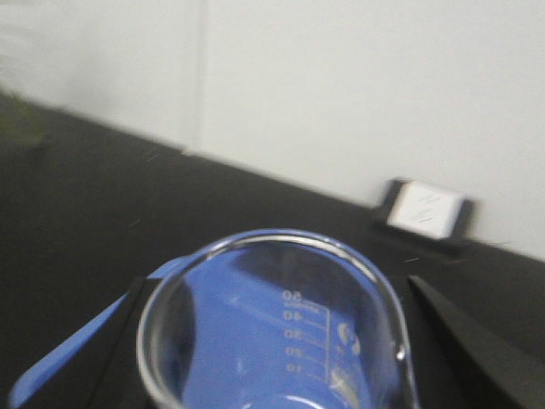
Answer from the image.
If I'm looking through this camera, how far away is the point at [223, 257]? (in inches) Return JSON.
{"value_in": 4.6}
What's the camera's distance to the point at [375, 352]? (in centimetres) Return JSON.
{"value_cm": 10.2}
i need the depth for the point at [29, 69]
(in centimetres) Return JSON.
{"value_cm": 117.2}
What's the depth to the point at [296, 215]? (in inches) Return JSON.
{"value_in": 31.2}
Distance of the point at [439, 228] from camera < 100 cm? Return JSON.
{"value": true}
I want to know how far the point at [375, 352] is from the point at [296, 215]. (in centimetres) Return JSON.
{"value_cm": 69.0}
